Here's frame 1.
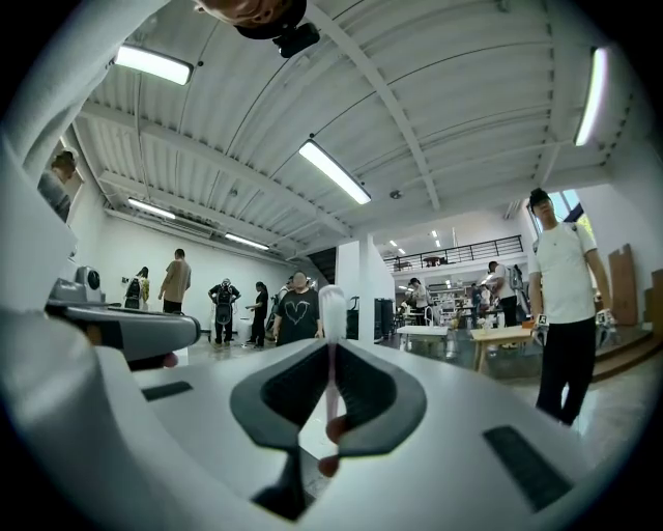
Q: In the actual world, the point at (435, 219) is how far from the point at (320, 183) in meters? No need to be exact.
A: roughly 1.8 meters
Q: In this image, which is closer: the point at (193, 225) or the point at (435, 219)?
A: the point at (435, 219)
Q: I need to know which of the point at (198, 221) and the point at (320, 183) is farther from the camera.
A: the point at (198, 221)
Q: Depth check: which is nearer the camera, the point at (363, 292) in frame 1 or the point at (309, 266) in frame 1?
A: the point at (363, 292) in frame 1
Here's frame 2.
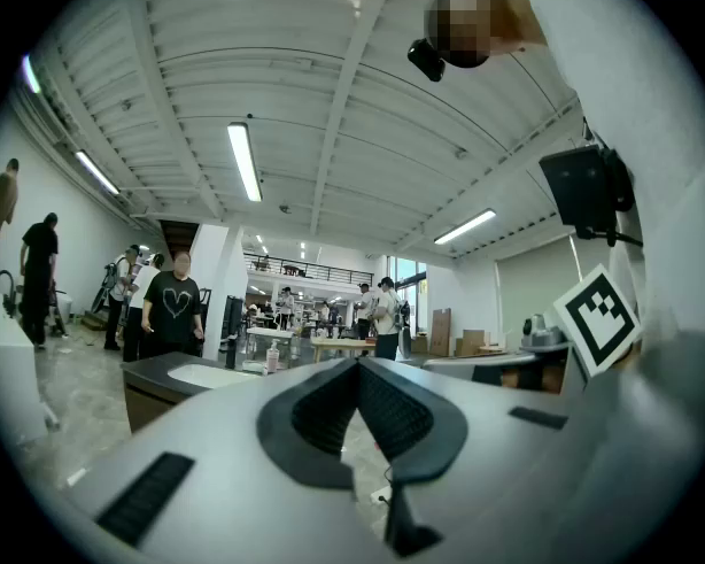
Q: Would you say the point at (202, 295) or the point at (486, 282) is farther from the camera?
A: the point at (486, 282)
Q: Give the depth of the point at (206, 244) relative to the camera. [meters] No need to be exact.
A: roughly 2.7 meters
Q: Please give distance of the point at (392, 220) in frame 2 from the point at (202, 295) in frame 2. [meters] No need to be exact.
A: roughly 3.5 meters
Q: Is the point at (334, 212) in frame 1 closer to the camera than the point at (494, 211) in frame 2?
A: no
